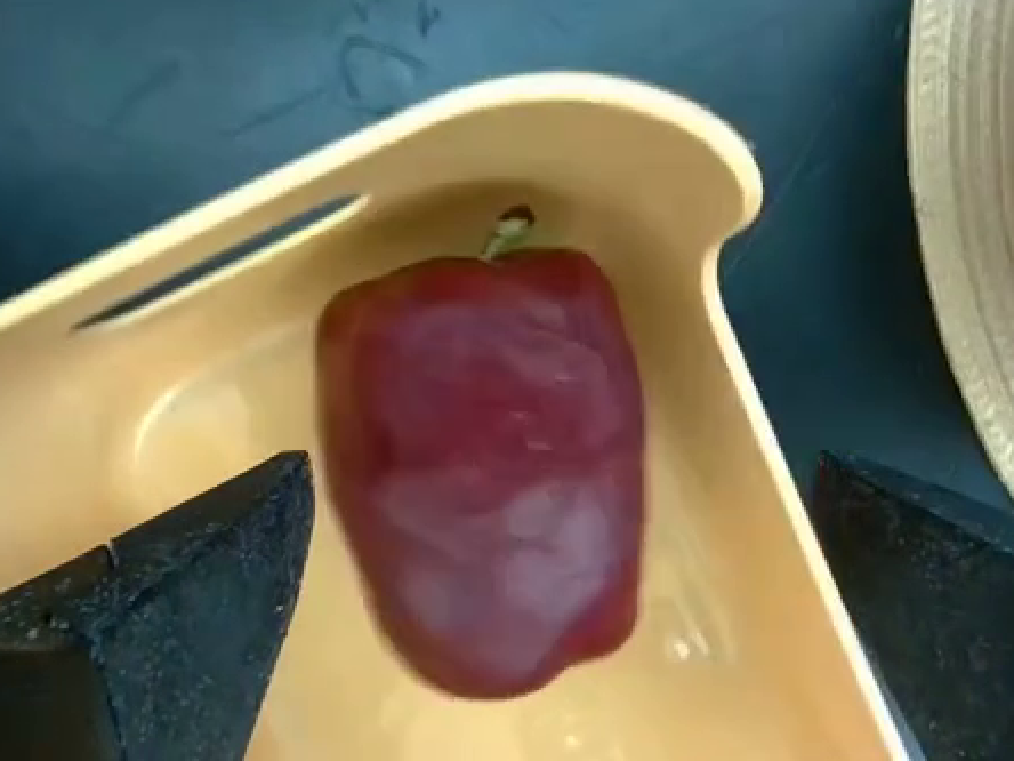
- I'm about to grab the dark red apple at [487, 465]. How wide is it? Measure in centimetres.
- 5.6 cm
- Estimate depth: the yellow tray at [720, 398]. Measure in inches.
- 5.4 in
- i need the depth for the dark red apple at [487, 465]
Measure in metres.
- 0.123 m
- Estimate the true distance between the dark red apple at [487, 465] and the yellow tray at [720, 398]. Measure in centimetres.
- 4.6 cm
